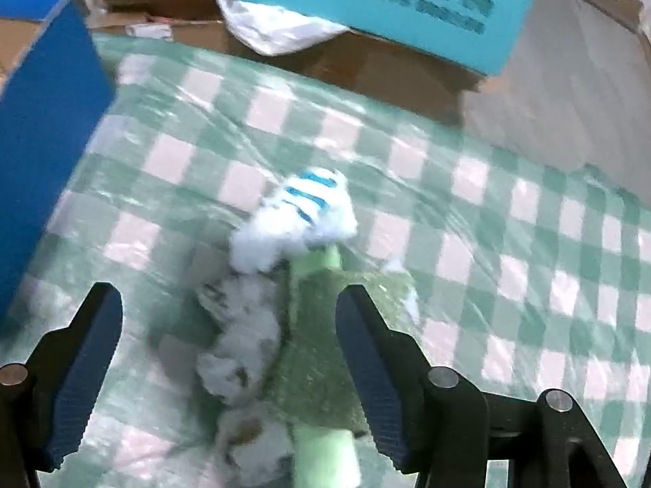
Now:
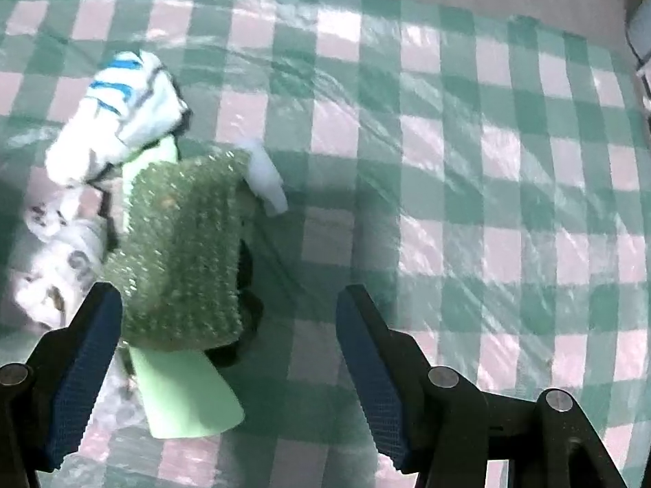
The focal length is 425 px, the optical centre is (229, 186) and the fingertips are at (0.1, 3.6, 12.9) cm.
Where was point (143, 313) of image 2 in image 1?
[319, 398]
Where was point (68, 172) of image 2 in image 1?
[254, 263]
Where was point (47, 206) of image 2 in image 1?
[223, 287]
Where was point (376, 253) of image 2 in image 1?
[467, 360]
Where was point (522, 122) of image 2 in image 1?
[583, 270]
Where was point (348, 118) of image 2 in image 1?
[466, 252]
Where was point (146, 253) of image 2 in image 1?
[327, 349]
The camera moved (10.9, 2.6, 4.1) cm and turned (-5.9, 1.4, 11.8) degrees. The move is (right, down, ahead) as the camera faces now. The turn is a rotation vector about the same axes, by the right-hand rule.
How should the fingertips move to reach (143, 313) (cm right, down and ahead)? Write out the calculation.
Match in image 1: (319, 398)
Lens distortion: too large to triangulate
Depth ≈ 19.3 cm
Right of the camera ≈ -4.1 cm
Down from the camera ≈ 6.1 cm
From the fingertips = (right, down, depth) − fingertips = (-4.1, 6.1, 19.3) − (0.1, 3.6, 12.9) = (-4.2, 2.5, 6.4) cm
Would closing now pinch that exact spot? no
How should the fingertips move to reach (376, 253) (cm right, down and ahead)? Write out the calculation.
Match in image 1: (467, 360)
Lens distortion: too large to triangulate
Depth ≈ 24.1 cm
Right of the camera ≈ 8.8 cm
Down from the camera ≈ 4.0 cm
From the fingertips = (right, down, depth) − fingertips = (8.8, 4.0, 24.1) − (0.1, 3.6, 12.9) = (8.7, 0.4, 11.2) cm
Would closing now pinch that exact spot? no
